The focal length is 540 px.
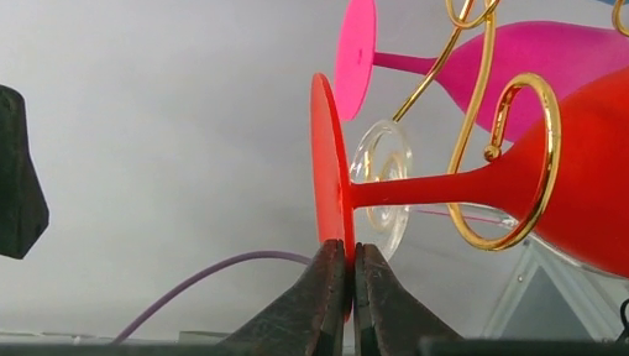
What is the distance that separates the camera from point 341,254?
0.423 ft

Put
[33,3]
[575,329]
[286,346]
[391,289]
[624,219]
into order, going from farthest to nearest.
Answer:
1. [575,329]
2. [33,3]
3. [624,219]
4. [391,289]
5. [286,346]

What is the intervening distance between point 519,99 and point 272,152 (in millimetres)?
314

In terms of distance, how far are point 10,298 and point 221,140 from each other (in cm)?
32.1

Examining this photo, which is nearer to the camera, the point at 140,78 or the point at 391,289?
the point at 391,289

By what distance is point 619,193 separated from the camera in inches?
5.80

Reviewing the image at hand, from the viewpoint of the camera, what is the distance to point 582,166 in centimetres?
15.1

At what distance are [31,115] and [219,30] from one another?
0.197m

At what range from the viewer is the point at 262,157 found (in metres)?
0.573

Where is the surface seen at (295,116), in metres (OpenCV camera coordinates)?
(-0.018, -0.062, 0.550)

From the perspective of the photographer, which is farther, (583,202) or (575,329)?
(575,329)

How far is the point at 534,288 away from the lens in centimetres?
65.8

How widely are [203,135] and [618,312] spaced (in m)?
0.457

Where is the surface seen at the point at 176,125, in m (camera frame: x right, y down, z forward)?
(-0.136, -0.052, 0.545)

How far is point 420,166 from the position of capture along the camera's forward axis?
1.965ft

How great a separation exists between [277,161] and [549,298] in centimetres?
36.6

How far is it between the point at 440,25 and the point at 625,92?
37.3 centimetres

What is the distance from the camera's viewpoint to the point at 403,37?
1.689ft

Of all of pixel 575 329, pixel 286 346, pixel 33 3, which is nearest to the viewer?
pixel 286 346

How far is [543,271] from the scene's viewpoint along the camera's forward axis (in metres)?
0.644

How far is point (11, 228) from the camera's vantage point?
0.204m

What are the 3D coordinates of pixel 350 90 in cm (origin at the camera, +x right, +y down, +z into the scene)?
(2.1, -5.0, 30.8)

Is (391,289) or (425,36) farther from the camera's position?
(425,36)
